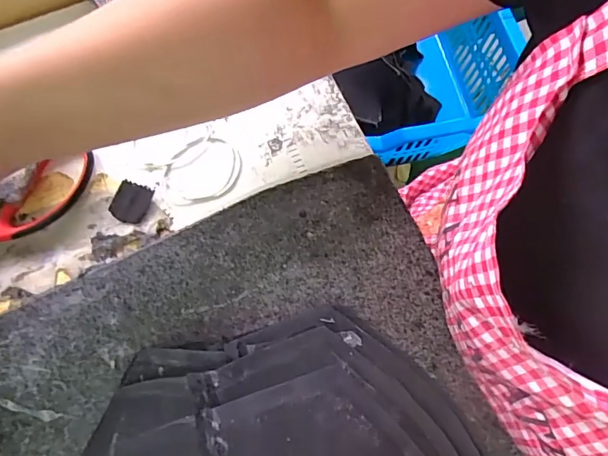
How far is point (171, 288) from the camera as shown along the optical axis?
324mm

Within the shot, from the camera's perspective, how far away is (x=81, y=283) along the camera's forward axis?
1.060ft

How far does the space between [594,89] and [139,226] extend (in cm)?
29.7

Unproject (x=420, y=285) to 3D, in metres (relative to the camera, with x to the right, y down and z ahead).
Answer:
(0.082, 0.040, 0.328)

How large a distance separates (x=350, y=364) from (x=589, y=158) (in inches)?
6.80

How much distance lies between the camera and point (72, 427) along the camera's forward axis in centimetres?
29.8

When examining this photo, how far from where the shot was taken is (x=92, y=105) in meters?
0.247

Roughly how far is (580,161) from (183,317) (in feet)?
0.818

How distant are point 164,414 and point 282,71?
0.220 m

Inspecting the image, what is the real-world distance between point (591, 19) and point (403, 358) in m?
0.214

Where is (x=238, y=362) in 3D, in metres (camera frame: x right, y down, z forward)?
(-0.037, 0.076, 0.264)

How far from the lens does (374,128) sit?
81.5 cm

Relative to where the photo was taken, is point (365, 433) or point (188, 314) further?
point (188, 314)

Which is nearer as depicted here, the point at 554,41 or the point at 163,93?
the point at 554,41

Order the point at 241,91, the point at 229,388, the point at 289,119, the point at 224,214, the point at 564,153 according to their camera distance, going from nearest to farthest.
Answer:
the point at 564,153
the point at 229,388
the point at 241,91
the point at 224,214
the point at 289,119

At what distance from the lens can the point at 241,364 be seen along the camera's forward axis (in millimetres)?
265

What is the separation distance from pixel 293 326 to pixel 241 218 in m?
0.091

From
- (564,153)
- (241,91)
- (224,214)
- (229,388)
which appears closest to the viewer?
(564,153)

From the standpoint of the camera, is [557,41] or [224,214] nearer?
[557,41]

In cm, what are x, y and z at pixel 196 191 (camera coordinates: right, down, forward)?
(-8.3, -2.9, 36.2)

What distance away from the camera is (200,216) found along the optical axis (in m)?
0.357

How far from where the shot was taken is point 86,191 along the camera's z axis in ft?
1.184

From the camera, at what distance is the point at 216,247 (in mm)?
333
